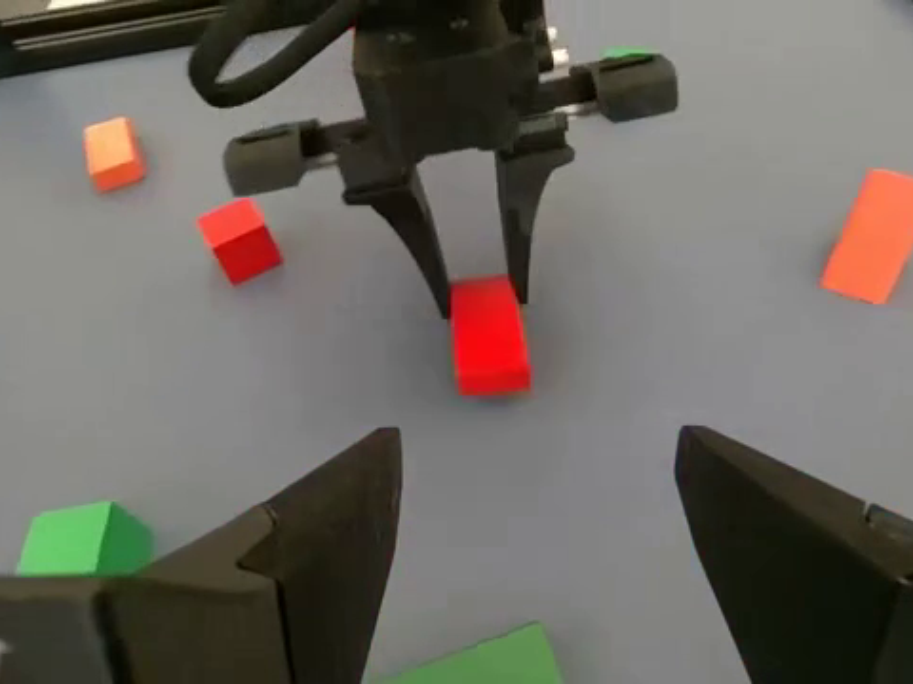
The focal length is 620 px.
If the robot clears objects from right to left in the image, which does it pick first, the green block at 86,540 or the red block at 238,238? the red block
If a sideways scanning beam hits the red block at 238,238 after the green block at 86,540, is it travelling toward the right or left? right
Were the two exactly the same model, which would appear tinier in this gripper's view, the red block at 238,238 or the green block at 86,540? the red block
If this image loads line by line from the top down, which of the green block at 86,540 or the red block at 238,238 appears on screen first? the red block
